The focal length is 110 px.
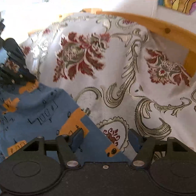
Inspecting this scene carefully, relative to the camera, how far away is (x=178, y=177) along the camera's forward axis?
0.112 ft

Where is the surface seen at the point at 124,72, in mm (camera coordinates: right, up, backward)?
(48, 47, -197)

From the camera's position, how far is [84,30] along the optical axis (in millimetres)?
282

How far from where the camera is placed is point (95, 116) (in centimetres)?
18.8

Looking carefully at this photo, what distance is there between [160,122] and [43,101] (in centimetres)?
21.8

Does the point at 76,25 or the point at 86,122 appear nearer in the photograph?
the point at 86,122

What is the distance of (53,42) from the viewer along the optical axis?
273 millimetres

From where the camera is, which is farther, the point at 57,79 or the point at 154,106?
the point at 57,79

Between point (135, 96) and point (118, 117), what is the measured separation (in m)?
0.045

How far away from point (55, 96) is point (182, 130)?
22.9 centimetres

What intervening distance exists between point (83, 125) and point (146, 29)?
302 mm

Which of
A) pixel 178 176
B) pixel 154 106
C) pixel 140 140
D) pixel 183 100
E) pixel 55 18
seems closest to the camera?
pixel 178 176

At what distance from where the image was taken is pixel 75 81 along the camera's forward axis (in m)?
0.205

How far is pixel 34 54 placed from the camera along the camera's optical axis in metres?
0.286

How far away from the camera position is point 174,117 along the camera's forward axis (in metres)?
0.145

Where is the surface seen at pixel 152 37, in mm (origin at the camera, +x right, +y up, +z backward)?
(156, 184, -273)

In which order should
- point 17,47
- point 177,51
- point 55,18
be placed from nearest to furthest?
point 17,47, point 177,51, point 55,18

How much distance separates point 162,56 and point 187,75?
0.286ft

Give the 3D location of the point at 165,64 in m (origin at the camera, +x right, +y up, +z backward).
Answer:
(0.169, 0.087, -0.241)

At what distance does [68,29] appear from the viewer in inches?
11.11

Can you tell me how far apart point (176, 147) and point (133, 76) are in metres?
0.137

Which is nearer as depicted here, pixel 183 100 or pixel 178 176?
pixel 178 176

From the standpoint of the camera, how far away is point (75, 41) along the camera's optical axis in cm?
26.1
